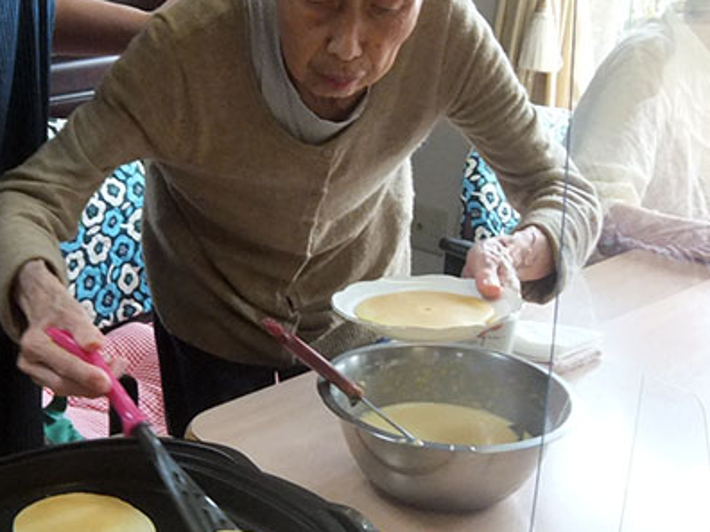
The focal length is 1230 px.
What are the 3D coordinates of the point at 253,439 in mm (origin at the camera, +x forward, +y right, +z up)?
(1314, -108, -186)

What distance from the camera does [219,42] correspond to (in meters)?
1.40

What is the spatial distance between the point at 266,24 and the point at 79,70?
1.65m

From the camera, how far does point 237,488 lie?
3.51ft

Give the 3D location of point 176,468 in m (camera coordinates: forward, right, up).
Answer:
(1.05, -0.15, -0.17)

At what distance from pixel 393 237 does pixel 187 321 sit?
0.97ft

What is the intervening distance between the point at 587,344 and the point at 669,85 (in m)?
0.30

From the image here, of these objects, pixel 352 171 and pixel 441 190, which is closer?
pixel 352 171

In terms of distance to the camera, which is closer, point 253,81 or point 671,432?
point 671,432

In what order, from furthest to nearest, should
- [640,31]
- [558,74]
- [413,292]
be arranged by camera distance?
[558,74]
[413,292]
[640,31]

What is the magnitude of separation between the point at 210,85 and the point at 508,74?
0.39 meters

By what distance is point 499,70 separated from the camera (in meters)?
1.53

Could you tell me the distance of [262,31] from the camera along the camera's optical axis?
55.1 inches

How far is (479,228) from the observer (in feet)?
7.60

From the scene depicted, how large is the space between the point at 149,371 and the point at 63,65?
3.05ft

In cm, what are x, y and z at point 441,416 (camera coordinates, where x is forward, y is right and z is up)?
(127, 9, -15)

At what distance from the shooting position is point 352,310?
4.37 ft

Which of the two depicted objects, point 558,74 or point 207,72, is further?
point 558,74

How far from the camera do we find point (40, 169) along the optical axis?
4.38ft

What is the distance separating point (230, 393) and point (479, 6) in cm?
237

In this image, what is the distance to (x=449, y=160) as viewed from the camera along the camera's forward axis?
386 cm

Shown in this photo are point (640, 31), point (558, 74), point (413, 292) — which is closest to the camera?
point (640, 31)

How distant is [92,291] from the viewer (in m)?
2.23
